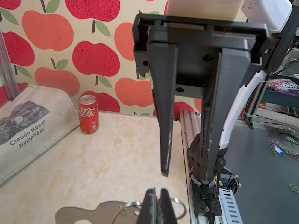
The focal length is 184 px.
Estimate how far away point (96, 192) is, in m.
0.478
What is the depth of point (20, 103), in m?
0.627
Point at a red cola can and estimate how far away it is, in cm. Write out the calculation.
Position in the image: (89, 113)
Endpoints: (87, 94), (89, 133)
Size in pixels = √((89 − 87)² + (133 − 94)²) = 39 px
Physical size ≈ 12.8 cm
Depth = focal length × physical size / size in pixels = 184 × 12.8 / 39 = 60.4 cm
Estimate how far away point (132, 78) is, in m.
0.748
